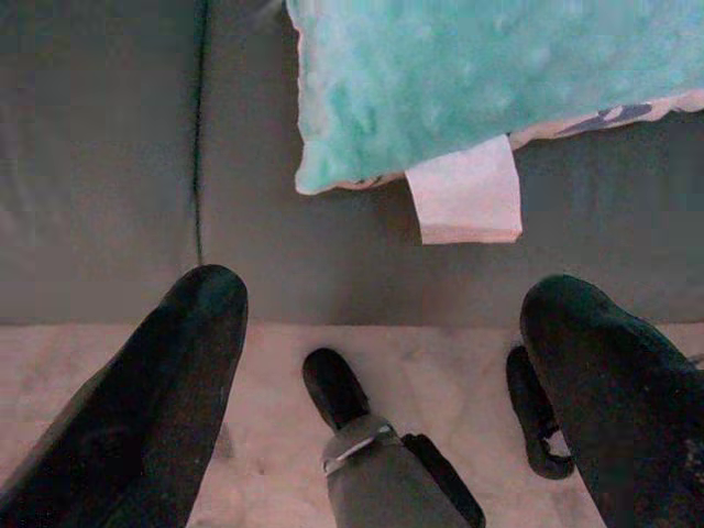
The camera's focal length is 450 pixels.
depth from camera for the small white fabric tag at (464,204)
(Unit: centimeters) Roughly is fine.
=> approximately 18 centimetres
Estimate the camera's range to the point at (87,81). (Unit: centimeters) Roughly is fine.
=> approximately 19 centimetres
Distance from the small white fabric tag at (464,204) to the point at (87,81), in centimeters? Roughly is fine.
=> approximately 17 centimetres
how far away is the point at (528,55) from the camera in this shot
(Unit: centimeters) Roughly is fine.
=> approximately 16 centimetres
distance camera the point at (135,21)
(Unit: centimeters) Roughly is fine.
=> approximately 20 centimetres
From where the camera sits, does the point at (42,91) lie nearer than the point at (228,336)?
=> no
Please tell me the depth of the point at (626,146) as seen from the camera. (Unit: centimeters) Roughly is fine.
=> approximately 22 centimetres
